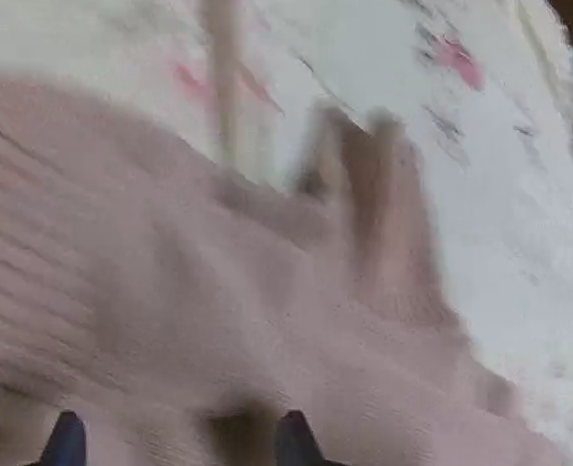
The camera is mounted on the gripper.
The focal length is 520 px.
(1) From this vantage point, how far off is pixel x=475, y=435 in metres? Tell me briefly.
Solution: Roughly 0.34 metres.
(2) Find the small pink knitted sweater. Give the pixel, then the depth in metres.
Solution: x=43, y=252, 0.17 metres
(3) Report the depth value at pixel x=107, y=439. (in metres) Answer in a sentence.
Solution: The camera is 0.16 metres from pixel x=107, y=439.
